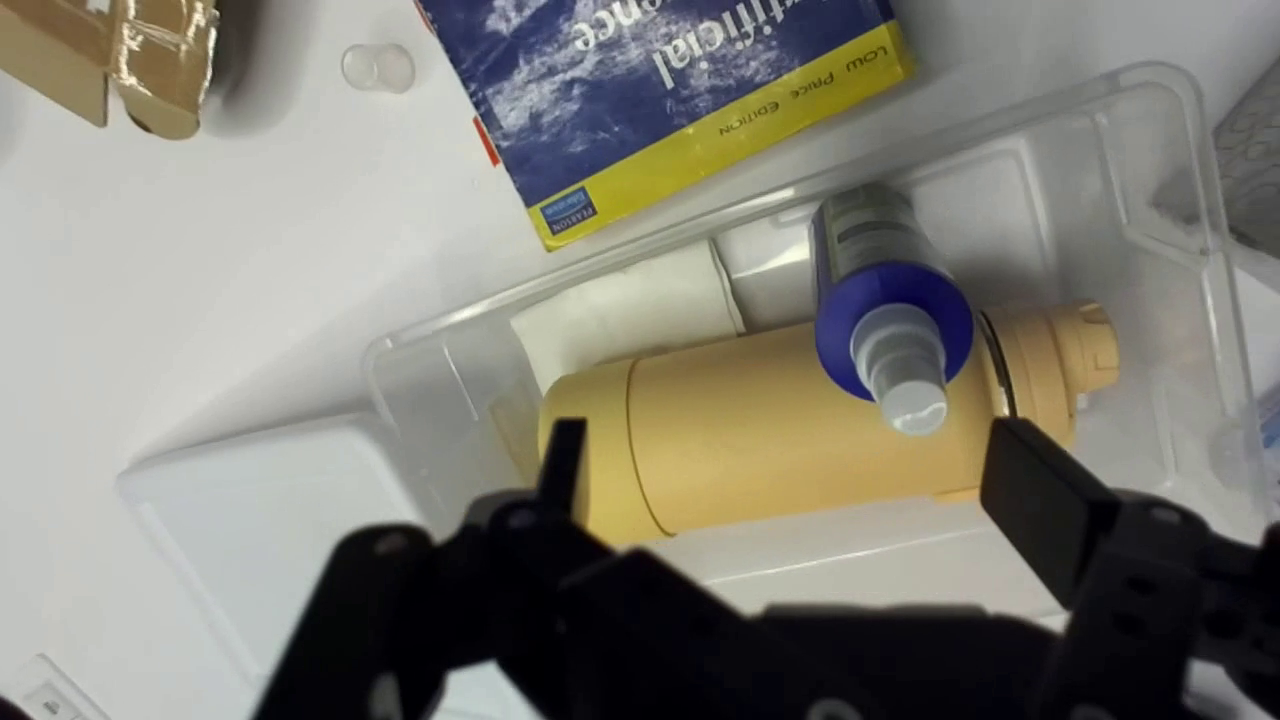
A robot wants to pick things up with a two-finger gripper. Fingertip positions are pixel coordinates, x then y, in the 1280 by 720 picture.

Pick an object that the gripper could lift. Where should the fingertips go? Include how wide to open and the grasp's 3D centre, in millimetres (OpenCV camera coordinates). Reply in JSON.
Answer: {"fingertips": [[379, 24], [388, 111]], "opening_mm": 42, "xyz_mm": [-136, -152, 381]}

